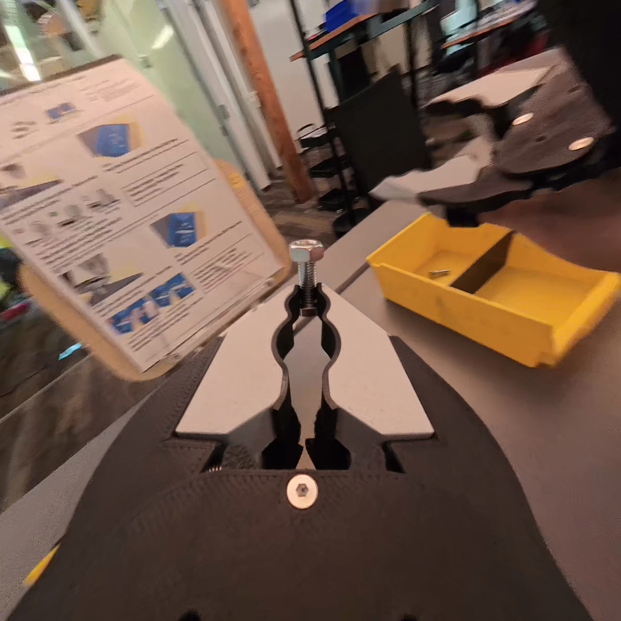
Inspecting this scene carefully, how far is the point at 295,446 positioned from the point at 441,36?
5089 millimetres

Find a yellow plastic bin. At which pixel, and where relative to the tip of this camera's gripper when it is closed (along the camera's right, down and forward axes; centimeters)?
(484,322), offset (23.7, 3.1, 20.3)

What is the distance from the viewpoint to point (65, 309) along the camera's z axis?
35.5 centimetres

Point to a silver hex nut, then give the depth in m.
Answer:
[306, 251], 0.126 m

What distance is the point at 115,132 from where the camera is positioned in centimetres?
37.6

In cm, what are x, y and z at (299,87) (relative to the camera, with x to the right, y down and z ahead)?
(-18.8, -387.3, 451.9)

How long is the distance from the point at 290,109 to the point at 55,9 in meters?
2.974

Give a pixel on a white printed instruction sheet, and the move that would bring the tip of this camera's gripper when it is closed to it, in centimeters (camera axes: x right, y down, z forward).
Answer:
[111, 215], offset (-28.2, -12.1, 21.7)

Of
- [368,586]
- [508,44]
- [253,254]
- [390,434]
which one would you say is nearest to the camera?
[368,586]

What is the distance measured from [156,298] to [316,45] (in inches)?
95.90

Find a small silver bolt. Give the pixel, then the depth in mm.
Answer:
[439,272], 519 mm

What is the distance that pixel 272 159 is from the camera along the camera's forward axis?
4.529m

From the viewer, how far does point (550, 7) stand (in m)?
0.097

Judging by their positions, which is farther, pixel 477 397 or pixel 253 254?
pixel 253 254

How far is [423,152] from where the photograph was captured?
43.50 inches

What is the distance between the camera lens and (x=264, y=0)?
12.497 feet

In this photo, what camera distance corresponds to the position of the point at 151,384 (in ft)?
5.814

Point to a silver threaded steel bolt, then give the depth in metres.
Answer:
(306, 289), 0.134 metres

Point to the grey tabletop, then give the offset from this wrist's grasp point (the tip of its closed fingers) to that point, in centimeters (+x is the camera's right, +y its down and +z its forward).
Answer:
(504, 420), offset (23.8, 14.9, 16.6)

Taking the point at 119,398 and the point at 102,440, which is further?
the point at 119,398

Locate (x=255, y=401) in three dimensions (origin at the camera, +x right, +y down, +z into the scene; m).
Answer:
(-0.015, 0.025, 0.072)

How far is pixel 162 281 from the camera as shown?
0.404 meters

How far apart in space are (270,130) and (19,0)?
7.681 ft
